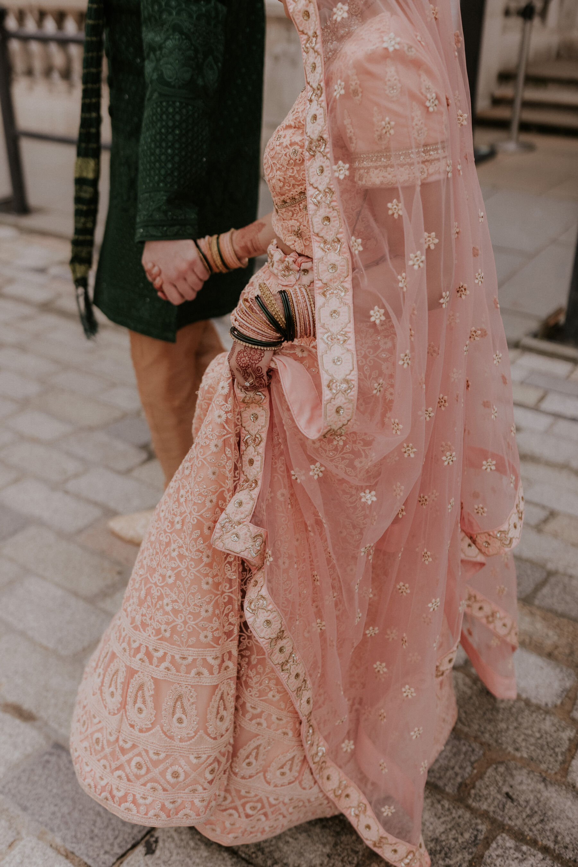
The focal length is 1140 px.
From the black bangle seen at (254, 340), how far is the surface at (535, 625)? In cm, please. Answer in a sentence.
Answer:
A straight line from the black bangle seen at (254, 340) to the surface at (535, 625) would be 92.2 cm long.
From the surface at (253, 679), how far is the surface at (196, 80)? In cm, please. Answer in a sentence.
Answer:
A straight line from the surface at (253, 679) to the surface at (196, 80) would be 89.7 cm long.
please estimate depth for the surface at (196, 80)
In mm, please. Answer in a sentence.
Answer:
The estimated depth of the surface at (196, 80) from the camera is 1737 mm.
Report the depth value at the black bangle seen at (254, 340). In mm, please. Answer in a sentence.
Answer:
The distance between the lens and the black bangle seen at (254, 340) is 1480 mm.
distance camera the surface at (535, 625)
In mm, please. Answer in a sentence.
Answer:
The depth of the surface at (535, 625) is 2095 mm.
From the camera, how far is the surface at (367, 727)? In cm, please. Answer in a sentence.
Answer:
The distance from the camera to the surface at (367, 727) is 165.5 cm.
